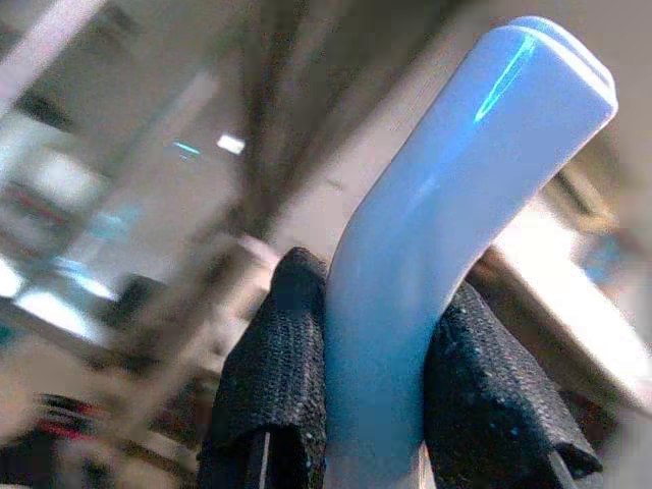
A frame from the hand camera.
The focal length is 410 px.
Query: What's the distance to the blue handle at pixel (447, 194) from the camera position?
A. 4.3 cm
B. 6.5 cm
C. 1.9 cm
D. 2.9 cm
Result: B
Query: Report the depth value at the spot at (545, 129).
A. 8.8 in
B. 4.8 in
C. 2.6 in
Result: C
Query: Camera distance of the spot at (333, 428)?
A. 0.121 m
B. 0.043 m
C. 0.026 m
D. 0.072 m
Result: D
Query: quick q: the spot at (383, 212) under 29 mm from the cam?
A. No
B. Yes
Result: A
